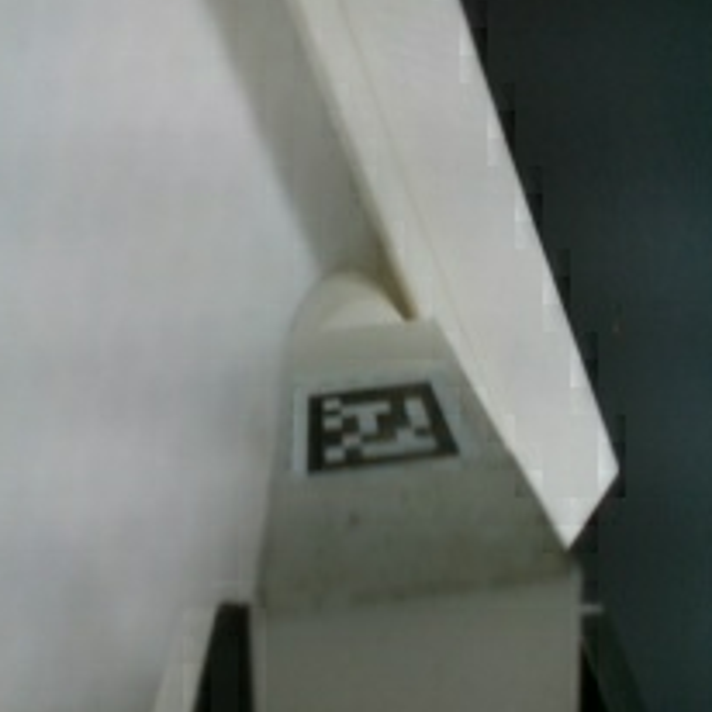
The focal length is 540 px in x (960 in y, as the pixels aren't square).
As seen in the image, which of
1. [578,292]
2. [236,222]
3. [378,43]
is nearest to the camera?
[378,43]

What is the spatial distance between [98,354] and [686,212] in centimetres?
16.2

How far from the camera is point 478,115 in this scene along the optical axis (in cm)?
11.5

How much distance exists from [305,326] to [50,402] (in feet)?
0.207

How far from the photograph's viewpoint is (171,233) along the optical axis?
0.133 m

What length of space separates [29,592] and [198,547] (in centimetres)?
4.2

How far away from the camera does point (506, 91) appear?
145 millimetres

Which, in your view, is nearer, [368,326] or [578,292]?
[368,326]

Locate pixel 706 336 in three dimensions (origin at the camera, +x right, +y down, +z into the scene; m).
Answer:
(0.105, -0.003, 0.164)

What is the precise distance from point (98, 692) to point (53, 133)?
0.081m

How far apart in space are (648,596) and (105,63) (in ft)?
0.576

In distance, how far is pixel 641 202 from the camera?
0.510 feet

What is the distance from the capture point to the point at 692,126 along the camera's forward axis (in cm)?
15.5

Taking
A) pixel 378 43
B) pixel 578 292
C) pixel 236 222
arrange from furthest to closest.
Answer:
pixel 578 292 > pixel 236 222 > pixel 378 43

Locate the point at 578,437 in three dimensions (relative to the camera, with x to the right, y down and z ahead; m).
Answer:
(0.052, 0.011, 0.129)

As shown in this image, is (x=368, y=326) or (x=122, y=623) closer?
(x=368, y=326)

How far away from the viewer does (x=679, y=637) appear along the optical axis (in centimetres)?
17.6

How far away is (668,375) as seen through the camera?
0.538ft

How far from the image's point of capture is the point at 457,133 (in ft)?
0.377

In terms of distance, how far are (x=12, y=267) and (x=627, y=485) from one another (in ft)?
0.559

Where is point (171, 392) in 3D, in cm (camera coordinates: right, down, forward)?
(-4.7, 0.5, 13.8)

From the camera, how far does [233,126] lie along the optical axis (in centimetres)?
13.2

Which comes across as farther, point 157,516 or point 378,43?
point 157,516
